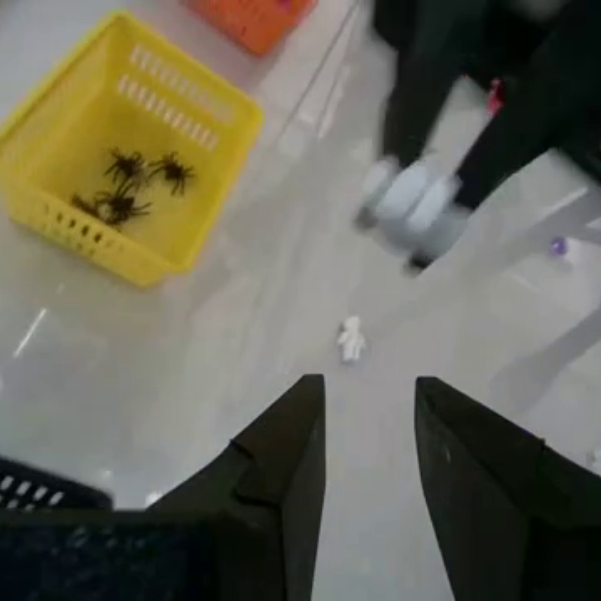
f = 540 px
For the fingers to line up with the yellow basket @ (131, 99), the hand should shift 14 cm to the left.
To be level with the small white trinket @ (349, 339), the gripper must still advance 27 cm.
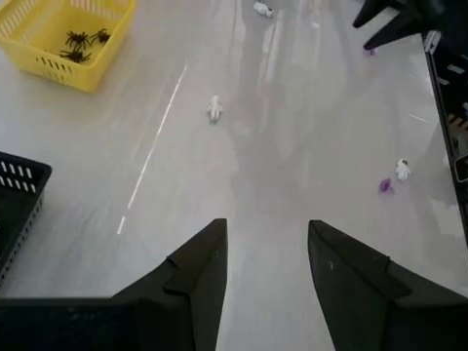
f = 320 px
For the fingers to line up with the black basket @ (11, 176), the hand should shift 22 cm to the left.
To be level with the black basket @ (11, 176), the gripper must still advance 17 cm.
